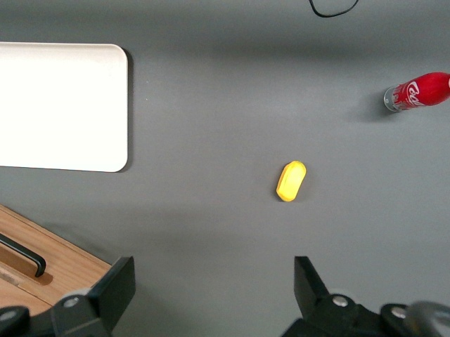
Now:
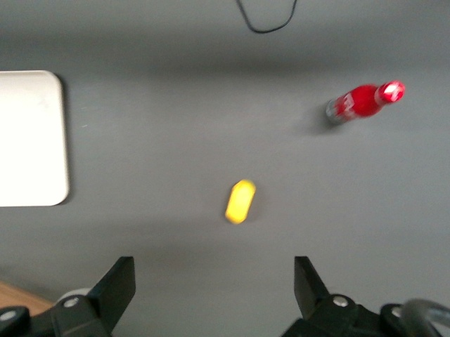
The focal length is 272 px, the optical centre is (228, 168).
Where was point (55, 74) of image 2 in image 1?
[123, 48]
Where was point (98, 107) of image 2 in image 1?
[161, 82]
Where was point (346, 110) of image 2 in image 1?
[408, 98]
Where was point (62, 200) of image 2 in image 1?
[121, 168]
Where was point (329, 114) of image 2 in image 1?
[387, 102]
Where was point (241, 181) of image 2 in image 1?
[293, 162]
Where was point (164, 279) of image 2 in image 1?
[211, 249]
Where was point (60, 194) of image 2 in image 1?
[120, 161]
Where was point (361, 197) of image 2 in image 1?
[409, 186]
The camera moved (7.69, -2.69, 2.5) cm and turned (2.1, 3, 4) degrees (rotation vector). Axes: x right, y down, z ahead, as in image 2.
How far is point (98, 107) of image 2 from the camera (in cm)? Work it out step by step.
Same point in image 1: (161, 82)
Lens distortion: small
Without the rotation = (161, 82) rotated by (-2.1, -3, -4) degrees = (141, 97)
Shift in x = 141 - 98 = 43 px
Pixels from centre = 141 - 228 = -87 px
Depth = (focal length * move right - pixels from centre * move ahead) / shift = (272 * 7.69 - (-87) * 2.5) / 43 = (2091.68 - (-217.5)) / 43 = 2309.18 / 43 = 53.7 cm
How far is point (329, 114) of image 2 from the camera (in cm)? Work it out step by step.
Same point in image 1: (387, 102)
Lens distortion: small
Without the rotation = (387, 102) rotated by (-2.1, -3, -4) degrees = (363, 104)
Shift in x = 363 - 329 = 34 px
Pixels from centre = 363 - 228 = 135 px
Depth = (focal length * move right - pixels from centre * move ahead) / shift = (272 * 7.69 - 135 * 2.5) / 34 = (2091.68 - 337.5) / 34 = 1754.18 / 34 = 51.6 cm
